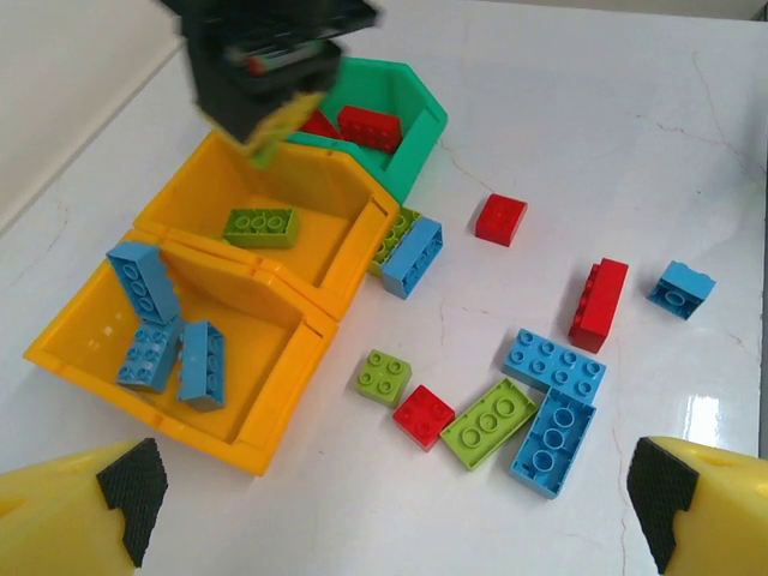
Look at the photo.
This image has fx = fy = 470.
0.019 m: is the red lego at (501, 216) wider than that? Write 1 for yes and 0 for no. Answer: 1
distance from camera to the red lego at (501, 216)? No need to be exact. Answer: 0.40 m
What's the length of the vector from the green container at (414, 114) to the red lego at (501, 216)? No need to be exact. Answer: 0.14 m
